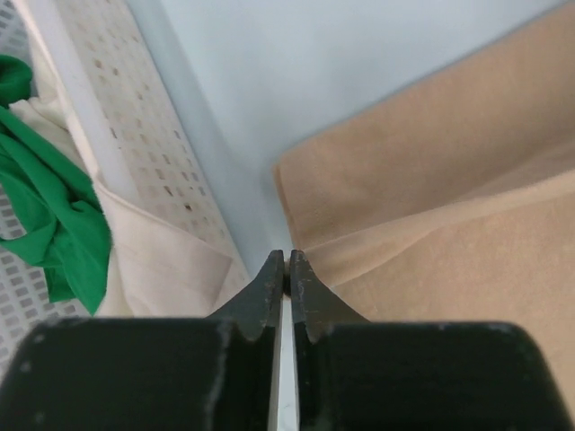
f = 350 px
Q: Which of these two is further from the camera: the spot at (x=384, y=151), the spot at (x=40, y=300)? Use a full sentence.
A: Of the spot at (x=384, y=151) and the spot at (x=40, y=300), the camera is farther from the spot at (x=40, y=300).
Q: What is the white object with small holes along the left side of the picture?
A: It is a plastic basket.
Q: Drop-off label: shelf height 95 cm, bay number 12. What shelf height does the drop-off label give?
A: The label gives a shelf height of 95 cm.
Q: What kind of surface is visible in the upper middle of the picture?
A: A smooth, pale surface
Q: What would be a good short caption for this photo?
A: Gripper handling fabric
